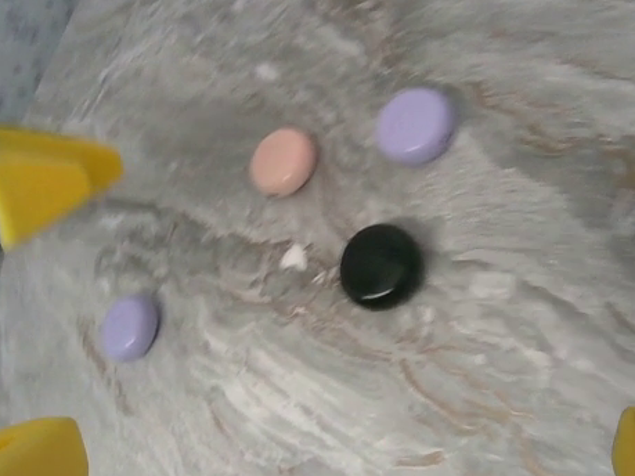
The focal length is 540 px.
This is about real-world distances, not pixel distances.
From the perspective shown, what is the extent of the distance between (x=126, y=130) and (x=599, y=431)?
48.7 cm

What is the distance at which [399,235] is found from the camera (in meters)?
0.29

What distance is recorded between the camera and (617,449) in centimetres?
9.2

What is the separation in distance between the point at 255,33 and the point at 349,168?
0.20 metres

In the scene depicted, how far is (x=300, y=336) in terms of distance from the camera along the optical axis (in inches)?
12.86

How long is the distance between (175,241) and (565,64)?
30.4 cm

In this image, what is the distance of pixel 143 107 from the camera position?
21.44 inches

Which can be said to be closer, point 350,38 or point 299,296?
point 299,296

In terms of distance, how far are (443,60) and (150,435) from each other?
0.32 meters

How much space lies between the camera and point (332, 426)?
0.29 metres

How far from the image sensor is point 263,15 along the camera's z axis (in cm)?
48.3

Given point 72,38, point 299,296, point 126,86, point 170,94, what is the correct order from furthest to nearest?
1. point 72,38
2. point 126,86
3. point 170,94
4. point 299,296

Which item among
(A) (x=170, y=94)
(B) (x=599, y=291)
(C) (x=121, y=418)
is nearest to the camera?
(B) (x=599, y=291)

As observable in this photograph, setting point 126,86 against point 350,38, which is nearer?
point 350,38

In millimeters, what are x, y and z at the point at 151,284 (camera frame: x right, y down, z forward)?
(-130, 36, 430)

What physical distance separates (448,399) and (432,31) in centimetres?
23.9

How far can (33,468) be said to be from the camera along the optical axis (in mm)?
83

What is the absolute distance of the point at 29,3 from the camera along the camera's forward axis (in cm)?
78.5

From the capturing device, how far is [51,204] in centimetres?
21.4

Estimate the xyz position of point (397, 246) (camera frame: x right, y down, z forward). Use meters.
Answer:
(0.043, 0.005, 0.288)

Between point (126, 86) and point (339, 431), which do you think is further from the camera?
point (126, 86)

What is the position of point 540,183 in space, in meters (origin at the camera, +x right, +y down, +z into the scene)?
(0.116, -0.028, 0.274)

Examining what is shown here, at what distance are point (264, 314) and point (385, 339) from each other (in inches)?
3.56
